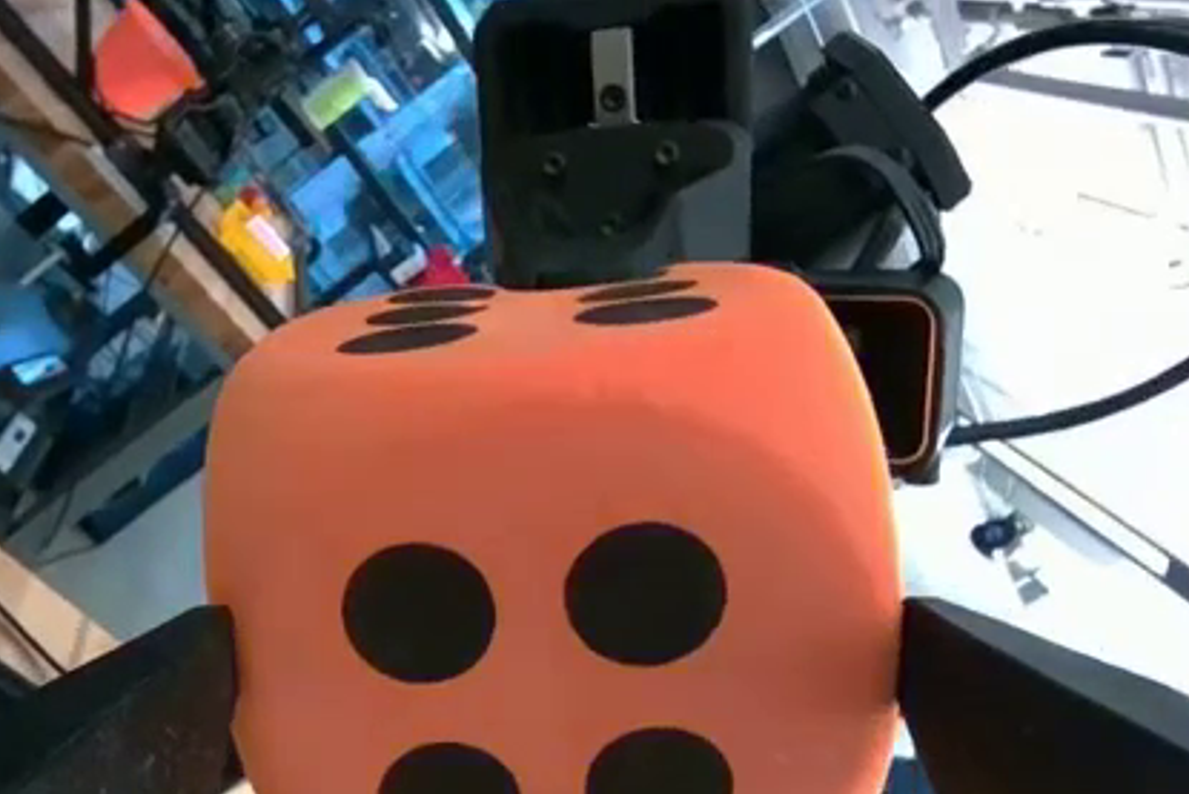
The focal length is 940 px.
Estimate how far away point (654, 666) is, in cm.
10.3
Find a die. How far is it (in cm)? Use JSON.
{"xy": [551, 548], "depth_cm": 10.0}
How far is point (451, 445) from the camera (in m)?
0.099
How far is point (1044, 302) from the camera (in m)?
3.729
